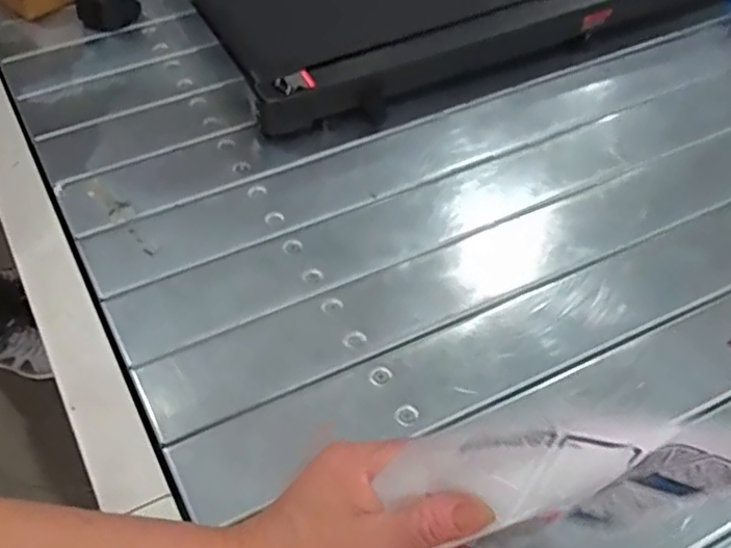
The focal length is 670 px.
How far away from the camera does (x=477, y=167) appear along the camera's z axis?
940 mm

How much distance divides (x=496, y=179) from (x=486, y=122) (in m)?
0.127

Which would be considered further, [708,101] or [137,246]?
[708,101]

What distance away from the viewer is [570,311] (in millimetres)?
772

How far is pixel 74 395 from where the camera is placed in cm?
63.4

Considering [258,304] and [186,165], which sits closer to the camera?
[258,304]

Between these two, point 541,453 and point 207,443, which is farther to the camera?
point 207,443

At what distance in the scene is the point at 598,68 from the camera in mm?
1123

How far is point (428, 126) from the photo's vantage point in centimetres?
98.7

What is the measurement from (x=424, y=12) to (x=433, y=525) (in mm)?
998

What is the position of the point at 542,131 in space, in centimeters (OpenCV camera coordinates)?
(24.7, -20.0, 103.1)

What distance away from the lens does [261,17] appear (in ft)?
3.478

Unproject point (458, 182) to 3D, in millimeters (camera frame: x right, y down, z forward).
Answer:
(115, -115, 913)

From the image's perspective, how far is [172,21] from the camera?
3.774 feet

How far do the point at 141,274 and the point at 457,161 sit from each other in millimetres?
448

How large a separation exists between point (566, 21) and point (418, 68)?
10.54 inches

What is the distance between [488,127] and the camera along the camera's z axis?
1010 mm

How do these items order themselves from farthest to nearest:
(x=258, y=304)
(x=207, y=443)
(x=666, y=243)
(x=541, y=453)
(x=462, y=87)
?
1. (x=462, y=87)
2. (x=666, y=243)
3. (x=258, y=304)
4. (x=207, y=443)
5. (x=541, y=453)

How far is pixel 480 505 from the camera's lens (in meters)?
0.280

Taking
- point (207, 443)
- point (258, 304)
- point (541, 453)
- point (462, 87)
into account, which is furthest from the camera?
point (462, 87)

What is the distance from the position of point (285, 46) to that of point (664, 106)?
0.572 metres

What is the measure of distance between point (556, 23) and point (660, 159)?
0.261 m

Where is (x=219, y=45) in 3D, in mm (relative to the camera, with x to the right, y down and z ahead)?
(-236, -359, 1085)
